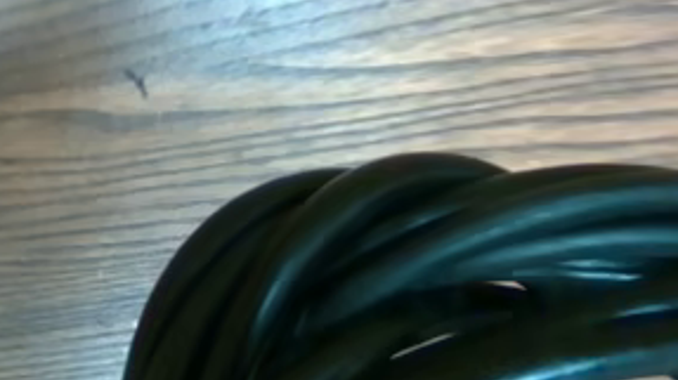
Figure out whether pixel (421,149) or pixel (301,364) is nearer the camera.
pixel (301,364)
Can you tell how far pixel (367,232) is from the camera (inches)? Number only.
3.7
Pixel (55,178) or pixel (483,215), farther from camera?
pixel (55,178)
